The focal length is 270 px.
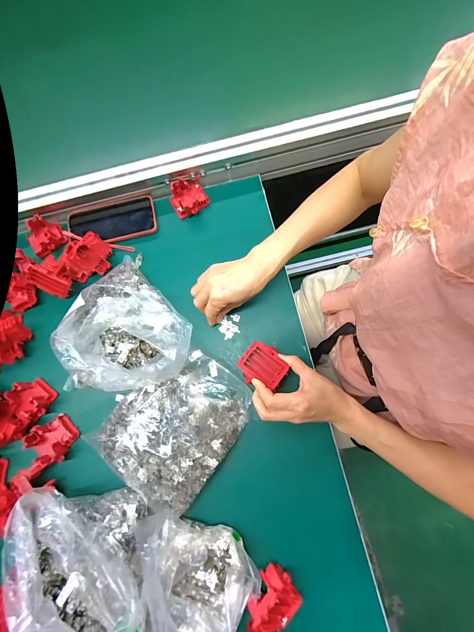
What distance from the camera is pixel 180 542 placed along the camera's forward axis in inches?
14.20

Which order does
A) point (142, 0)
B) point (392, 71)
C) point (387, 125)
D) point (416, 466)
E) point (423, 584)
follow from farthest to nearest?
1. point (392, 71)
2. point (423, 584)
3. point (142, 0)
4. point (387, 125)
5. point (416, 466)

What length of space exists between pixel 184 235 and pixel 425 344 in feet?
1.378

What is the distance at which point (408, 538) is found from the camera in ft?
3.260

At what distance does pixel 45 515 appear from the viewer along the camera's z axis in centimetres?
31.8

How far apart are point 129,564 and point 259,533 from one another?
0.173 metres

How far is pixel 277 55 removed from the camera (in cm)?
101.5

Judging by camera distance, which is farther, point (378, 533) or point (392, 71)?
point (392, 71)

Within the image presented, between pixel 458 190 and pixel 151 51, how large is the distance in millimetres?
1300

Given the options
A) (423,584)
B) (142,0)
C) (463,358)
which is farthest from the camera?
(423,584)

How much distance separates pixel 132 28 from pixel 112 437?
4.193 feet

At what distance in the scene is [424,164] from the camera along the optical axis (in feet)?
0.837

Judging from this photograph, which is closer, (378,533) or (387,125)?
(387,125)

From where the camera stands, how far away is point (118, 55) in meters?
1.018

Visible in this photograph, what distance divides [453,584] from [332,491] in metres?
1.116

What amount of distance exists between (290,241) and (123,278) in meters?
0.275

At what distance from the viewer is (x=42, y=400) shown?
0.430 metres

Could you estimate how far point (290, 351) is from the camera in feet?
1.462

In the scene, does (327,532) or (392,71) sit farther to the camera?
(392,71)

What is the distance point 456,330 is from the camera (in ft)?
0.711

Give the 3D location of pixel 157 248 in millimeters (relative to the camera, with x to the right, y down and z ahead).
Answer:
(-149, -127, 507)

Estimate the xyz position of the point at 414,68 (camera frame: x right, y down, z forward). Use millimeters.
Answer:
(768, -1071, 1172)

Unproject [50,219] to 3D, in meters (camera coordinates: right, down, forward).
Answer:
(-0.359, -0.187, 0.521)
